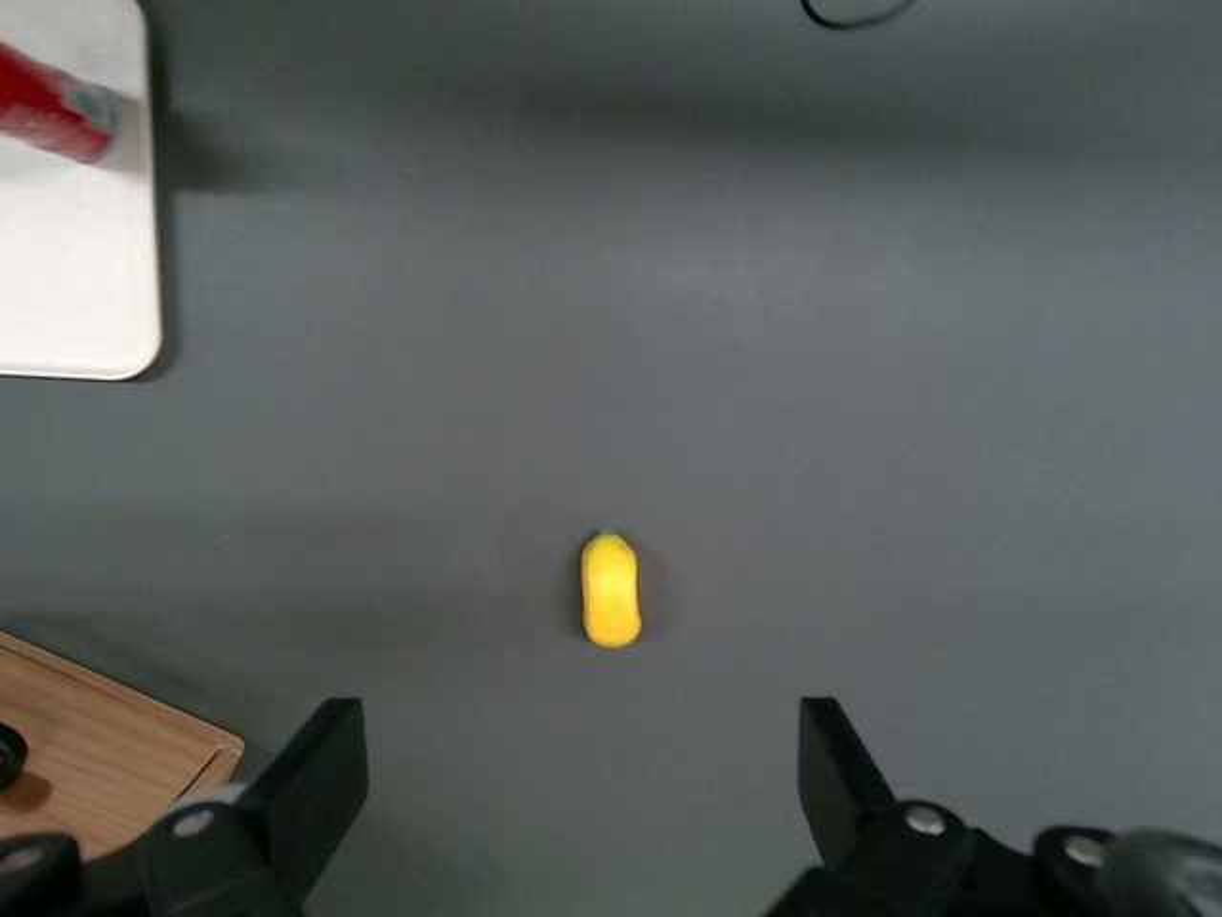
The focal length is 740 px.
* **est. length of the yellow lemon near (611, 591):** 8.6 centimeters
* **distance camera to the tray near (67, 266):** 50.7 centimeters
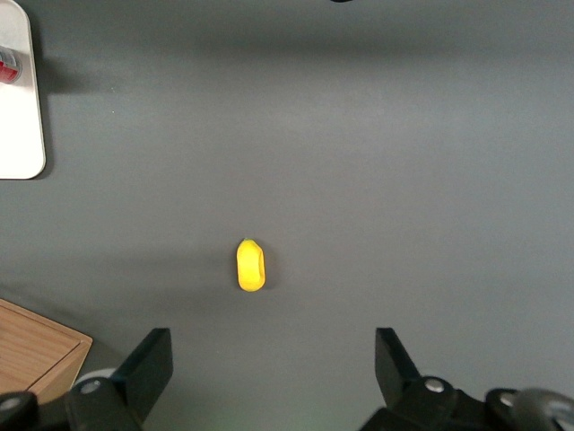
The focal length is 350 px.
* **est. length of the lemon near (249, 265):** 8.6 centimeters
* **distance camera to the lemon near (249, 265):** 55.0 centimeters
